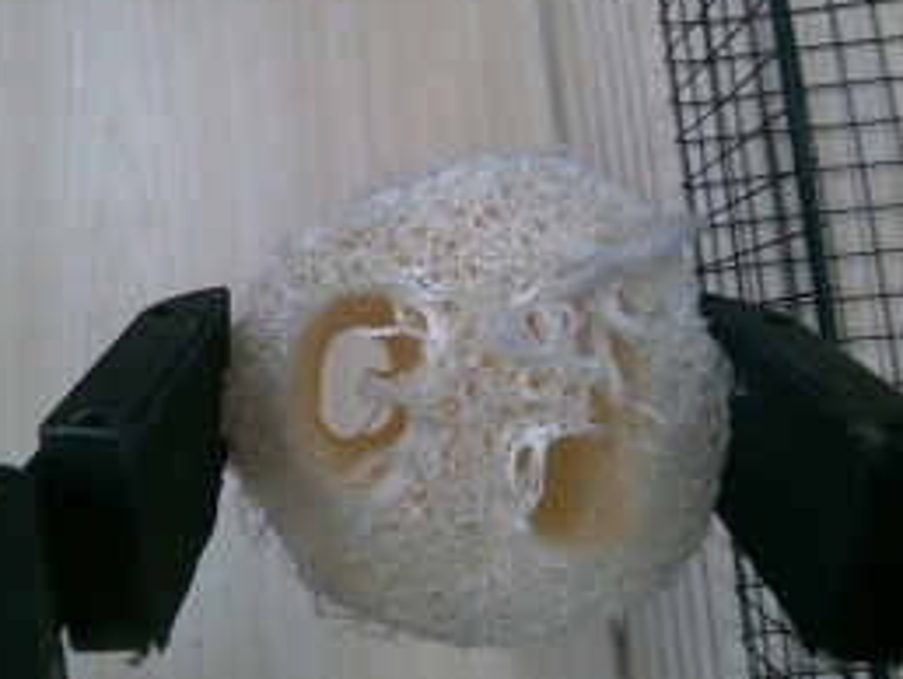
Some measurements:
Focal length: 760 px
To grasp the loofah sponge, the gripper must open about 6 cm.
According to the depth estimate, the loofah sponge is 8 cm from the camera.
